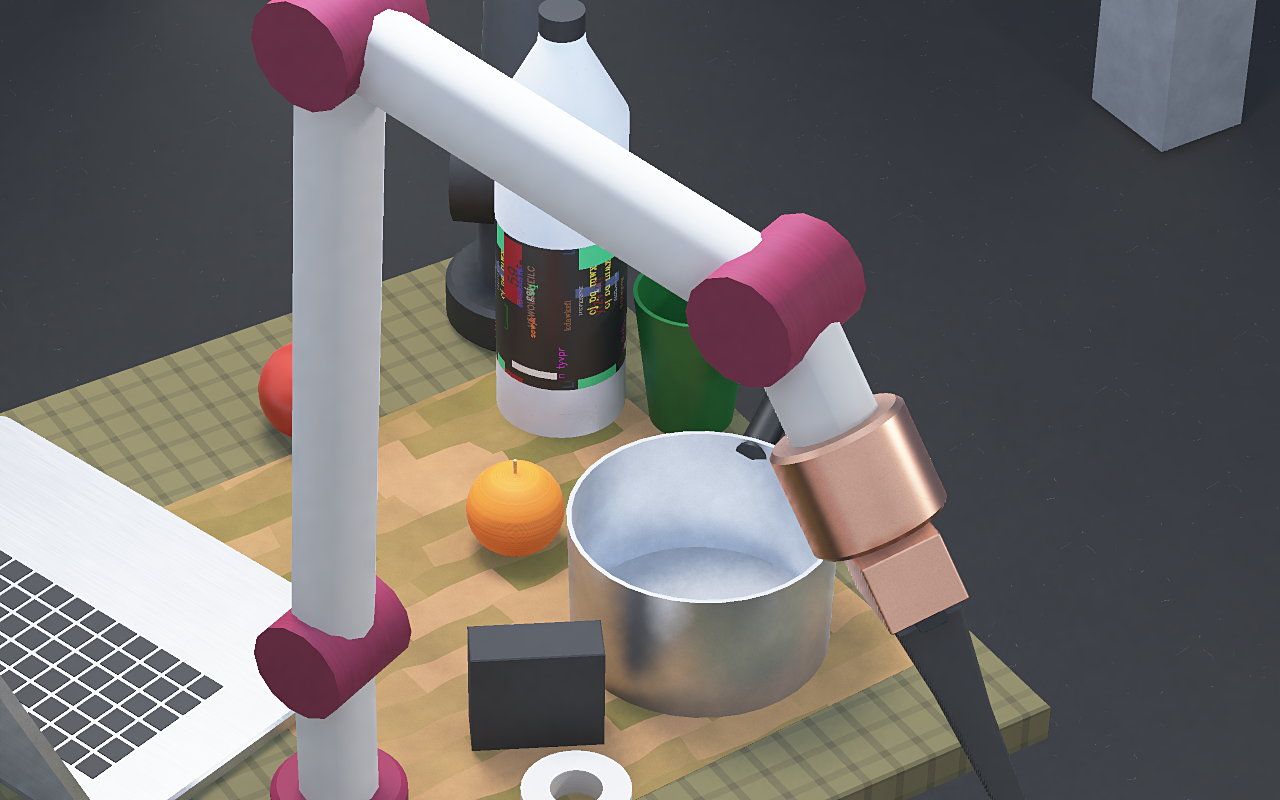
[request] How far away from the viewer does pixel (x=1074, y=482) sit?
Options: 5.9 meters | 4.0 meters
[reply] 4.0 meters
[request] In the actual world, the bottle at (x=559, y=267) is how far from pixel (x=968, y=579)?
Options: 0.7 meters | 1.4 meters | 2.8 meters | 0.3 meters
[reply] 1.4 meters
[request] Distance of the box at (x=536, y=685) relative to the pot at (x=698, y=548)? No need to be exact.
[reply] 0.2 meters.
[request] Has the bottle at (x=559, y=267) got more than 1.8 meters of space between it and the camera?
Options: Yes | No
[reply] Yes
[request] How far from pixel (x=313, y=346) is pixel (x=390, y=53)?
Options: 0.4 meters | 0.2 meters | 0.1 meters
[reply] 0.2 meters
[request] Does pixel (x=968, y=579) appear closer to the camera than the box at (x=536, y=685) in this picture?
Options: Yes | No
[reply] No
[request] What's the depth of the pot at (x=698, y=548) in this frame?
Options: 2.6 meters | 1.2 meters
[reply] 2.6 meters
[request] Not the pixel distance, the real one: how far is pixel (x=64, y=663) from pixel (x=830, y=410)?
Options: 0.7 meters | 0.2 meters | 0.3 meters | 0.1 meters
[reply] 0.7 meters
